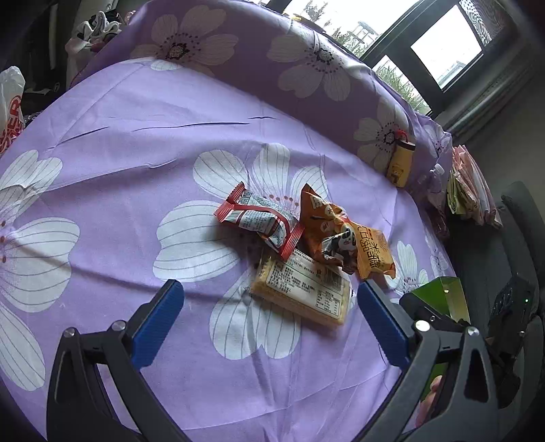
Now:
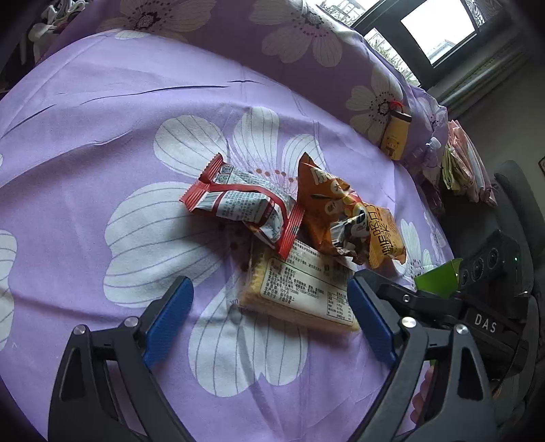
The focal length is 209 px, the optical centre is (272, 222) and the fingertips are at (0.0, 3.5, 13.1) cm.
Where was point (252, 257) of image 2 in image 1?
[262, 258]
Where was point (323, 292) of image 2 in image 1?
[314, 289]
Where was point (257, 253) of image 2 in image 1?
[265, 255]
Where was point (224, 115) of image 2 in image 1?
[246, 150]
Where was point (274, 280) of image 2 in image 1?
[277, 275]
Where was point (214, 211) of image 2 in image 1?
[237, 223]
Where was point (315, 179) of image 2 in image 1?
[313, 204]
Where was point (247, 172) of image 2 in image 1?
[262, 197]
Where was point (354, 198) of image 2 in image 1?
[342, 219]
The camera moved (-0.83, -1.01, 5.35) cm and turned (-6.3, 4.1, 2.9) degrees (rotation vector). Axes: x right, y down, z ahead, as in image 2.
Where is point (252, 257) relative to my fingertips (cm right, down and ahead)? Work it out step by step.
Match in image 1: (262, 258)
Lens distortion: small
Without the rotation = (262, 258) rotated by (6.3, -4.1, -2.9) degrees = (248, 236)
Shift in y = 236 - 257 = -21 px
Pixels from centre = 236 - 222 = 14 px
Depth = (focal length * move down - pixels from centre * move ahead) / shift = (209 * (-1.01) - 14 * 5.35) / (-21) = (-211.09 - 74.9) / (-21) = -285.99 / (-21) = 13.6 cm
Right of the camera = (x - centre x) * depth / focal length = (252 - 272) * 13.6 / 209 = -1.3 cm
Down from the camera = (y - centre y) * depth / focal length = (257 - 222) * 13.6 / 209 = 2.3 cm
Offset = (right, down, depth) - fingertips = (-1.3, 2.3, 13.6) - (0.0, 3.5, 13.1) = (-1.3, -1.2, 0.5) cm
If I closed now, would that point be between the fingertips? maybe
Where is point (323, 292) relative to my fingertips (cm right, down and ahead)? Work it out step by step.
Match in image 1: (314, 289)
Lens distortion: small
Without the rotation = (314, 289) rotated by (6.3, -4.1, -2.9) degrees = (300, 262)
Shift in y = 262 - 292 = -30 px
Pixels from centre = 262 - 222 = 40 px
Depth = (focal length * move down - pixels from centre * move ahead) / shift = (209 * (-1.01) - 40 * 5.35) / (-30) = (-211.09 - 214) / (-30) = -425.09 / (-30) = 14.2 cm
Right of the camera: about 3.6 cm
Down from the camera: about 5.0 cm
Offset = (right, down, depth) - fingertips = (3.6, 5.0, 14.2) - (0.0, 3.5, 13.1) = (3.6, 1.5, 1.1) cm
If I closed now, would that point be between the fingertips? maybe
